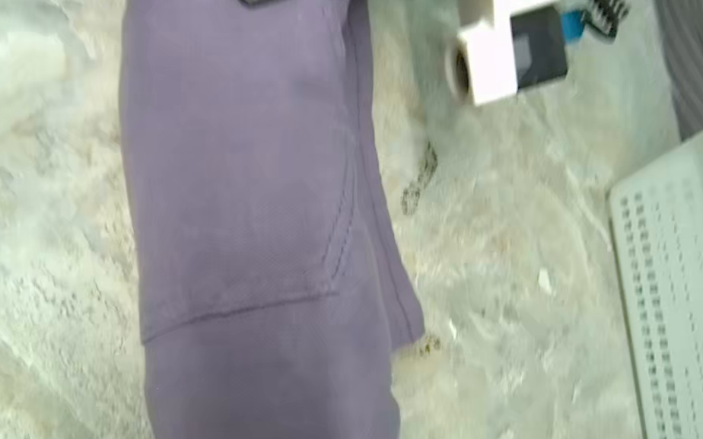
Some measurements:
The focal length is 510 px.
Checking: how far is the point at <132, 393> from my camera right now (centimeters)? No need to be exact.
approximately 21 cm
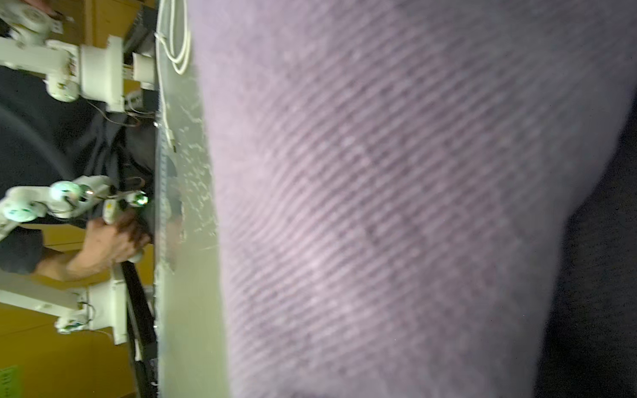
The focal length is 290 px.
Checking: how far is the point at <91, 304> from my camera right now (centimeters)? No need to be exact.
approximately 77 cm
